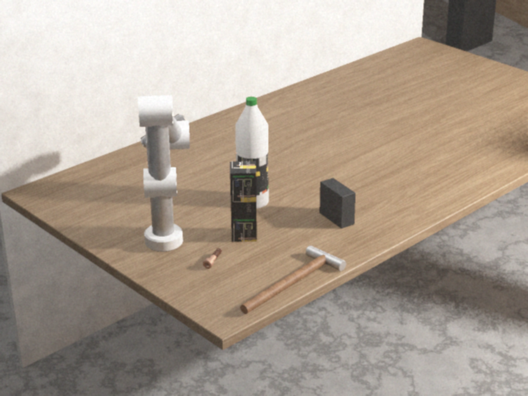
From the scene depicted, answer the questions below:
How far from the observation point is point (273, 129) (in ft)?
11.072

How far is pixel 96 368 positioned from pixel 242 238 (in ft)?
2.712

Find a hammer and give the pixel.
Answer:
(294, 277)

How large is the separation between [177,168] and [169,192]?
1.591 feet

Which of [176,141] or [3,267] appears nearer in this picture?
[176,141]

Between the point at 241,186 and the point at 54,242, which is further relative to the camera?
the point at 54,242

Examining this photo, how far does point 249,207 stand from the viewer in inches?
107.21

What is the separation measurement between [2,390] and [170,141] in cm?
103.2

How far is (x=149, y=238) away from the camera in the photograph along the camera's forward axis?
2.727 metres

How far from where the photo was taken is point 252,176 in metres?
2.680

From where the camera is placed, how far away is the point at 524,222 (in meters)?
4.074

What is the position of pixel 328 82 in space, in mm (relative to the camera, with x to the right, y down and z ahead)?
(226, -402, 3710)

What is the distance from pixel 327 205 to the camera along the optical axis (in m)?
2.853

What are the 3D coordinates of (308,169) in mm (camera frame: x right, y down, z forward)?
(130, -84, 3132)

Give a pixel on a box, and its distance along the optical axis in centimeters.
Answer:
[337, 203], 280.8 centimeters

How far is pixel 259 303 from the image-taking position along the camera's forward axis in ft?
8.196

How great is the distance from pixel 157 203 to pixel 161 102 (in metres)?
0.280

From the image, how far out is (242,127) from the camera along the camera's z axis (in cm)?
282.3
